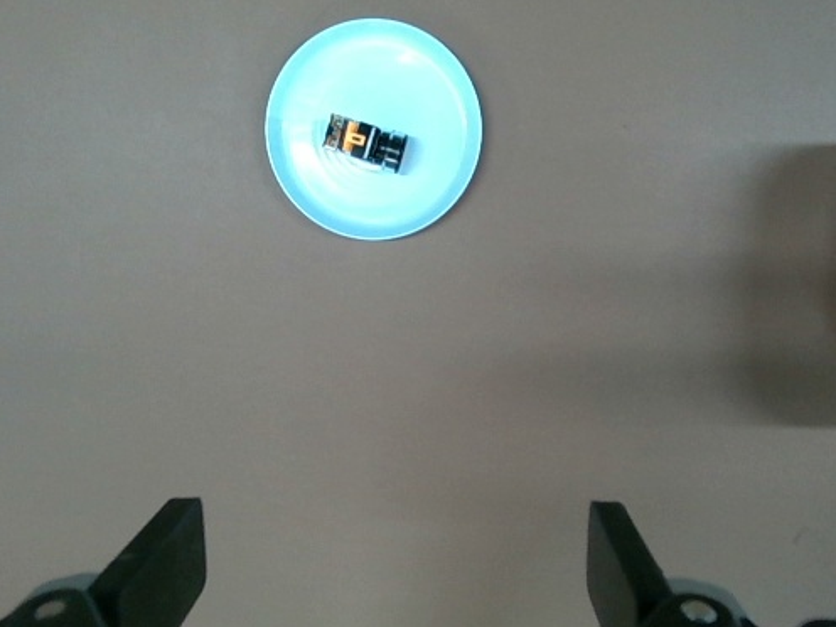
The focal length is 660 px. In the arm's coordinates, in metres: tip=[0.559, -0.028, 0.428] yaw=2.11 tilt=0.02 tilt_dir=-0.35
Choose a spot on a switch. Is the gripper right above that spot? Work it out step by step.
Switch: at (368, 142)
Where the gripper would land: (431, 312)
Gap right in the image ≈ -0.049 m
Gap up in the image ≈ 0.148 m
Image right, in the arm's axes = (cos(yaw), sin(yaw)) = (cos(2.11), sin(2.11)) = (-0.513, 0.858)
Image up, in the arm's axes = (-sin(yaw), cos(yaw)) = (-0.858, -0.513)
Move = gap right * image right + gap up * image up = -0.049 * (-0.513, 0.858) + 0.148 * (-0.858, -0.513) = (-0.102, -0.118) m
Target = tip + move = (0.559, -0.028) + (-0.102, -0.118) = (0.457, -0.146) m
Distance to move = sqrt((-0.102)^2 + (-0.118)^2) = 0.156 m
Lined up (within 0.02 m)? 0.156 >= 0.02, so no
